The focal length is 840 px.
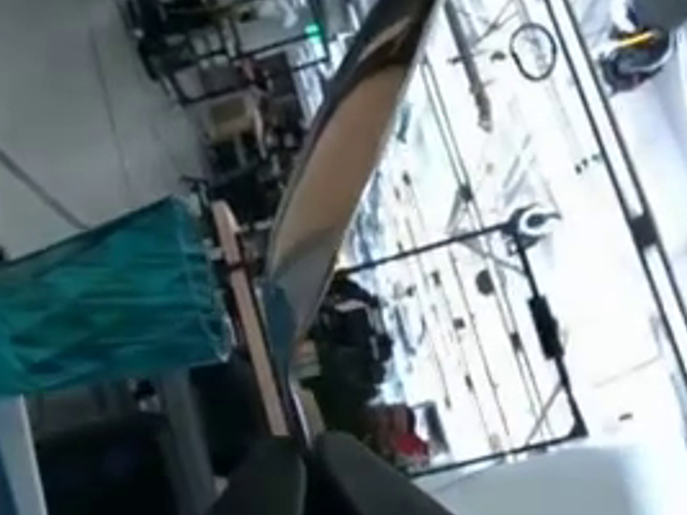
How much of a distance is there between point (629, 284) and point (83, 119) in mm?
2482

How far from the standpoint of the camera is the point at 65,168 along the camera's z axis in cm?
322.8

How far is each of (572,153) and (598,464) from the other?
4.488 ft

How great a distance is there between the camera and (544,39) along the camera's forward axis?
4015 mm

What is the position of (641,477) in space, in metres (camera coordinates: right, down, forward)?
(1.184, 0.894, 3.511)

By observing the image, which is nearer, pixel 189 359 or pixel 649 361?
pixel 189 359

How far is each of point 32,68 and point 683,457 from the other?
9.868ft

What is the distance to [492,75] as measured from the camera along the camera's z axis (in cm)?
412.3

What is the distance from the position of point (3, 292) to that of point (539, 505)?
336.9 centimetres

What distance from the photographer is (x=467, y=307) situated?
3.728 m

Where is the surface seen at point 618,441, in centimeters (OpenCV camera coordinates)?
(109.8, 75.4, 353.4)

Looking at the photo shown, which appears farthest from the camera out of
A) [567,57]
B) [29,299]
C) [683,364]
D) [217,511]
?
[567,57]

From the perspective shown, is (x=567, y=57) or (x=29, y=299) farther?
(x=567, y=57)

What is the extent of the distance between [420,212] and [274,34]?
3.645 ft

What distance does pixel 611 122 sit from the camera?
12.457ft

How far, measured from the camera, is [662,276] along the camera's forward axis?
3.621 metres

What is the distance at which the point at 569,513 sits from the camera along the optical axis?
3472 mm

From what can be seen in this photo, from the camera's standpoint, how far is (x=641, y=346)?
375.3 centimetres

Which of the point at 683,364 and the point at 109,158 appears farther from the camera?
the point at 109,158

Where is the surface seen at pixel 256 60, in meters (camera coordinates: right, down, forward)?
(-0.443, -0.955, 4.135)

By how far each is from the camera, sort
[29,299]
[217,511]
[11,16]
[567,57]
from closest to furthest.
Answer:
1. [217,511]
2. [29,299]
3. [11,16]
4. [567,57]

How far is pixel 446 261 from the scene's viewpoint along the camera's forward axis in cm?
379.9

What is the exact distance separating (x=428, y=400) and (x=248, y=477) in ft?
12.013
